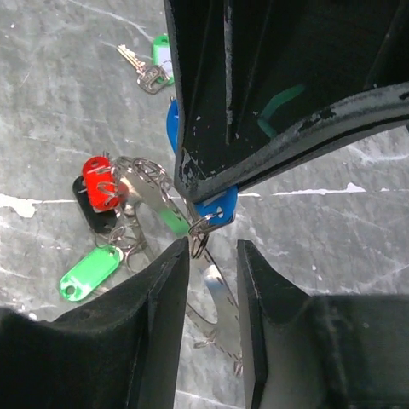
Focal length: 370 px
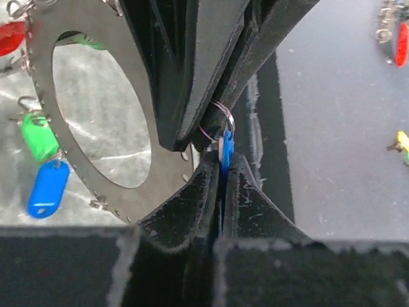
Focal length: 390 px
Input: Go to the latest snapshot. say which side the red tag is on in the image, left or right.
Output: Right
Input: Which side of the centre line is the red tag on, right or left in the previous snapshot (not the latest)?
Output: Left
